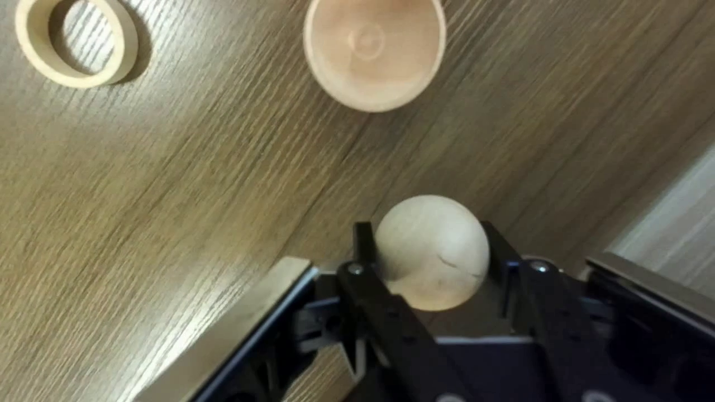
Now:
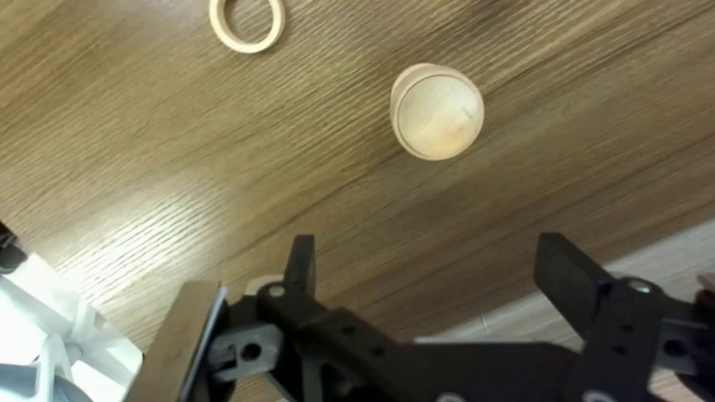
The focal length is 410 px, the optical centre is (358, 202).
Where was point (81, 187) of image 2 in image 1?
out of view
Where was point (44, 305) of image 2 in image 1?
out of view
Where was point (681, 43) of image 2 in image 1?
out of view
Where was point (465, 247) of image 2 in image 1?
hidden
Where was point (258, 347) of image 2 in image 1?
on the gripper
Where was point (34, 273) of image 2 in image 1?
out of view
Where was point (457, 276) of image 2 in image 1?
hidden
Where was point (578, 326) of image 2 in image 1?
on the gripper
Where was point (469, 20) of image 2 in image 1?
out of view
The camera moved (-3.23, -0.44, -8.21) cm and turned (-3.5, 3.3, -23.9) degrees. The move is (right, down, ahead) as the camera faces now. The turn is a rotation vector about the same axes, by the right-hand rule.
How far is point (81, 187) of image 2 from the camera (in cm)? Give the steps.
Same point in image 1: out of view, so can't triangulate
Estimated depth ≈ 30.5 cm
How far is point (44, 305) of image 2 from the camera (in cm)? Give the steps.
Same point in image 1: out of view, so can't triangulate
Estimated depth ≈ 104.3 cm
